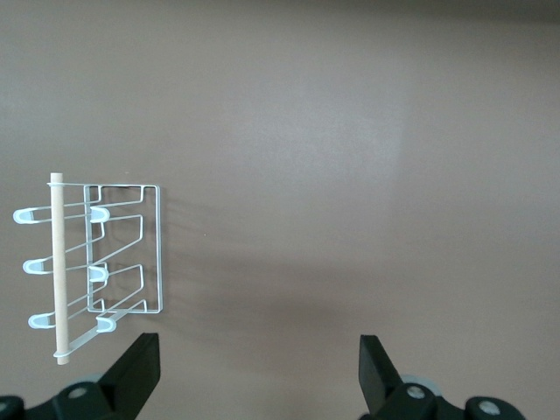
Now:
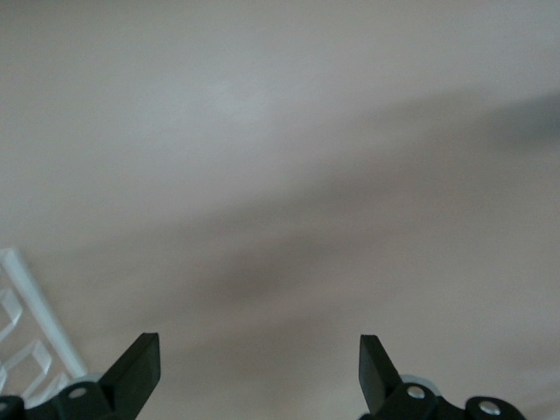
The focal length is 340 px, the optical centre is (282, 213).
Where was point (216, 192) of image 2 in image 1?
[334, 199]
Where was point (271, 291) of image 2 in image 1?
[341, 301]
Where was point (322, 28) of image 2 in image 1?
[473, 105]
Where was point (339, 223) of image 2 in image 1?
[423, 268]
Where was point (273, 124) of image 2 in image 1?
[402, 164]
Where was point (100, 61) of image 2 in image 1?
[292, 68]
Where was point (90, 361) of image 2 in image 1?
[171, 294]
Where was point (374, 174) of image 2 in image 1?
[470, 239]
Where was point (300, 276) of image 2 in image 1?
[370, 299]
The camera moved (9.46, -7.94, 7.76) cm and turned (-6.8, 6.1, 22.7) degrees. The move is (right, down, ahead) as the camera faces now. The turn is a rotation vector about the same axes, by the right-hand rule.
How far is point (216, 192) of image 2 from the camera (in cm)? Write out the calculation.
Match in image 1: (334, 199)
Lens distortion: small
With the camera's turn undone = (334, 199) rotated by (6.8, -6.1, -22.7) degrees = (281, 147)
Parallax in x = 281 - 216 = 65 px
Pixels from centre = 281 - 282 = -1 px
Depth = (focal length · move right - pixels from centre · move ahead) / parallax = (340 · 9.46 - (-1) · 7.76) / 65 = (3216.4 - (-7.76)) / 65 = 3224.16 / 65 = 49.6 cm
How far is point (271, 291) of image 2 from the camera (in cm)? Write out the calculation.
Match in image 1: (341, 301)
Lens distortion: small
With the camera's turn undone = (341, 301) rotated by (6.8, -6.1, -22.7) degrees = (325, 238)
Parallax in x = 325 - 271 = 54 px
Pixels from centre = 325 - 282 = 43 px
Depth = (focal length · move right - pixels from centre · move ahead) / parallax = (340 · 9.46 - 43 · 7.76) / 54 = (3216.4 - 333.68) / 54 = 2882.72 / 54 = 53.4 cm
